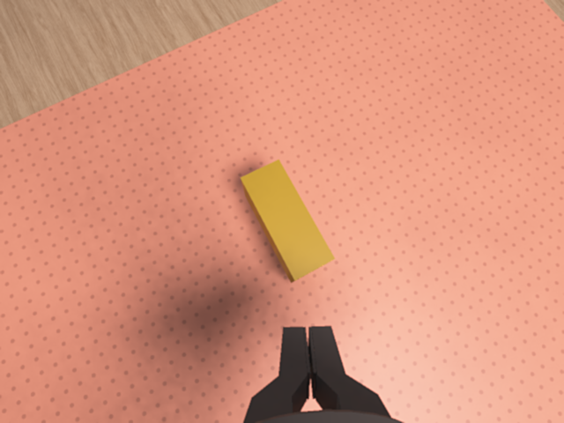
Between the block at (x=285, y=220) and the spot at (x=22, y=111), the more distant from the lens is the spot at (x=22, y=111).
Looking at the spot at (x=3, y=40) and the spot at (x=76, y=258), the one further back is the spot at (x=3, y=40).
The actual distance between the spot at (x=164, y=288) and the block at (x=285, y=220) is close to 102 mm.
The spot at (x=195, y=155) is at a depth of 259 mm.
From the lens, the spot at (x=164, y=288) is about 234 mm away.
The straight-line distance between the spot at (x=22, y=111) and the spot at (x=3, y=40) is 257 mm.
